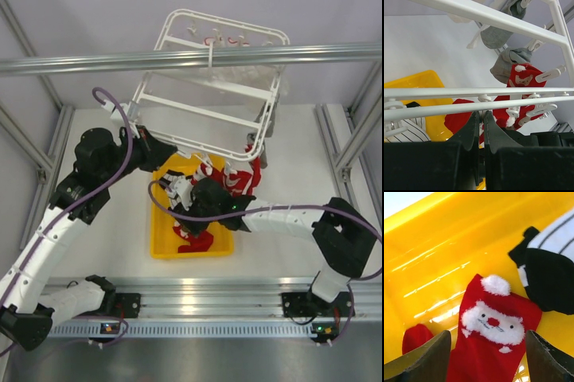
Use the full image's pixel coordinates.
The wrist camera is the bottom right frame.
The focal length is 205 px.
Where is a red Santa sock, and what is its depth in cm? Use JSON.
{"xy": [488, 362], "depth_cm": 19.9}
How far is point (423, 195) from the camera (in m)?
0.213
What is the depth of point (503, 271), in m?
0.211
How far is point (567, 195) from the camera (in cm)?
20.5
